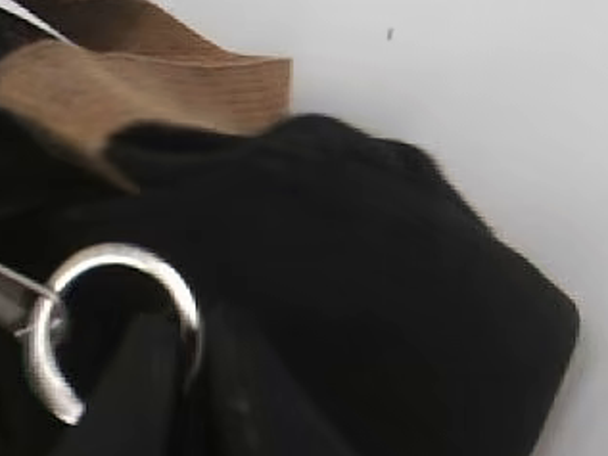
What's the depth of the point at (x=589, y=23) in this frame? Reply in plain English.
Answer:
Maybe 0.310 m.
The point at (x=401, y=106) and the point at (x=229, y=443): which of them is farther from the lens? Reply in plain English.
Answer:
The point at (x=401, y=106) is more distant.
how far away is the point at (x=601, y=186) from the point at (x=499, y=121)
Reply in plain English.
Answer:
My estimate is 0.037 m.
